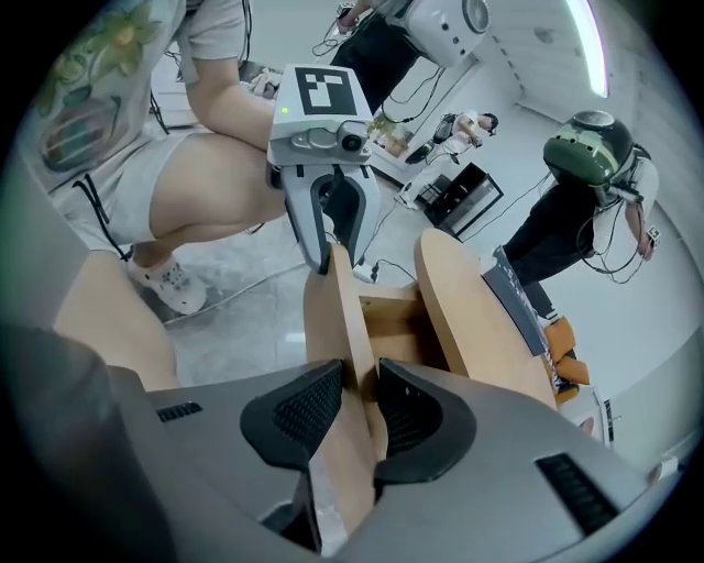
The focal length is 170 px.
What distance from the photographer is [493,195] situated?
1823 mm

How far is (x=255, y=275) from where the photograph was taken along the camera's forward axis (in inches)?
21.22

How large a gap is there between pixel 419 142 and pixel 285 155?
3.14 meters

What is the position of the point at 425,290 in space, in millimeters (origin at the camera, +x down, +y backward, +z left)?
(9, -161, -65)

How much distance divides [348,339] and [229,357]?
46.1 cm

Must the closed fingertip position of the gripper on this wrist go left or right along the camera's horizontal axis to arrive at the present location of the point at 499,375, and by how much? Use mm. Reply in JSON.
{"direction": "right", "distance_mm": 162}

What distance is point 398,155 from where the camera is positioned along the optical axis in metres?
2.27

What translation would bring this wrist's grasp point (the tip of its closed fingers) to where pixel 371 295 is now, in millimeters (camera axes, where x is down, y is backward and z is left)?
(-39, -61, -18)

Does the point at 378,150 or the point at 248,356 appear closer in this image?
the point at 248,356

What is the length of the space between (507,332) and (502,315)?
40 millimetres

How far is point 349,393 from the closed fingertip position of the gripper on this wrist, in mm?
28

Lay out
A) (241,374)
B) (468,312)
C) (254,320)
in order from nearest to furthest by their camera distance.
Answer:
1. (468,312)
2. (241,374)
3. (254,320)

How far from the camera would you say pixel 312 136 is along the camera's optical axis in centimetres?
11.4

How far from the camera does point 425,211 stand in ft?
8.02

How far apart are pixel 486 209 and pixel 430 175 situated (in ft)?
3.25

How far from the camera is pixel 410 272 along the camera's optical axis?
1.11m

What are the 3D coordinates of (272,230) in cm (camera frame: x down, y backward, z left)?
(-23.8, -69.8, 40.8)

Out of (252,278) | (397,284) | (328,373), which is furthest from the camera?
(397,284)

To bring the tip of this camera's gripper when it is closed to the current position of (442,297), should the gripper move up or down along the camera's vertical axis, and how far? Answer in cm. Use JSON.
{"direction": "up", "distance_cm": 3.7}

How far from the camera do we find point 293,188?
0.408 ft

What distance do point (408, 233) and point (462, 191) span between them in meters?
1.36

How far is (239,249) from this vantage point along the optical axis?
56.1cm

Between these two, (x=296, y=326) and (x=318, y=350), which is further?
(x=296, y=326)

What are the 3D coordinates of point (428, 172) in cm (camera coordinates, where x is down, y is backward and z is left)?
(-142.4, -184.0, -88.0)

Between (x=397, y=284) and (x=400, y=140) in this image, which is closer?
(x=397, y=284)

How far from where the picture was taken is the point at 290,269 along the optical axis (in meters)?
0.63

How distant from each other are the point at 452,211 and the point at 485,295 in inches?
95.25
